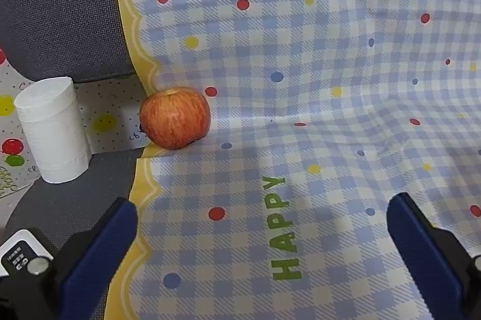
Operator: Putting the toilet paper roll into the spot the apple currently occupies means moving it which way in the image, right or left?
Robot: Right.
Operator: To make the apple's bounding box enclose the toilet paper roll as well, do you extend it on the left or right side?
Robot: Left.
